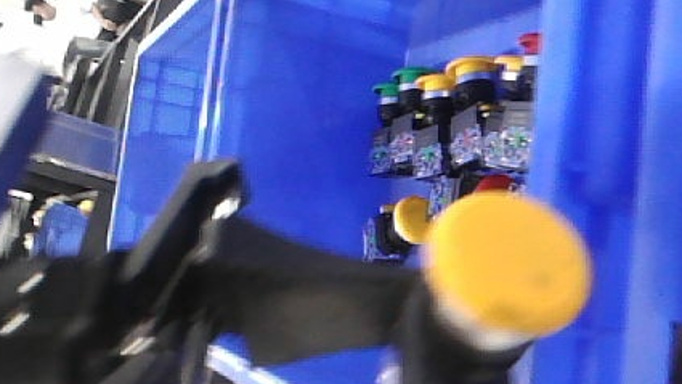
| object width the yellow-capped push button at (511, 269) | 3.7 cm |
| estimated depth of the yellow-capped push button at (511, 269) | 17.1 cm |
